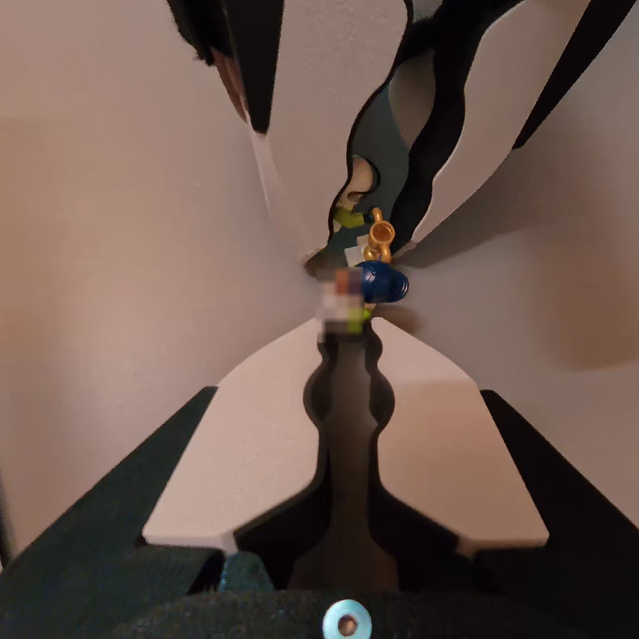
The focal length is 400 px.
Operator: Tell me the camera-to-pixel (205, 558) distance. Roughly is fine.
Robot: Relative to the camera, pixel (205, 558) sits at a depth of 6 centimetres.
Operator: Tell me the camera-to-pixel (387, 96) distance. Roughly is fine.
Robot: Relative to the camera, pixel (387, 96) sits at a depth of 18 centimetres.
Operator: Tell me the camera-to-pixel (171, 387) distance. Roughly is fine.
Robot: Relative to the camera, pixel (171, 387) sits at a depth of 14 centimetres.
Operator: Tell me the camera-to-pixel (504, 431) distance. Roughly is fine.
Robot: Relative to the camera, pixel (504, 431) sits at a depth of 8 centimetres.
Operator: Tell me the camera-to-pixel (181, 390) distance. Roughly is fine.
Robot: Relative to the camera, pixel (181, 390) sits at a depth of 14 centimetres.
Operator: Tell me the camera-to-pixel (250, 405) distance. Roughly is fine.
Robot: Relative to the camera, pixel (250, 405) sits at a depth of 9 centimetres.
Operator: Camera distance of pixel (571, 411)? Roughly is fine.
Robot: From the lens, pixel (571, 411) is about 16 centimetres away.
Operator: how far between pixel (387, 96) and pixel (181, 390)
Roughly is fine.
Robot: Going straight from pixel (387, 96) to pixel (181, 390) covers 15 centimetres.
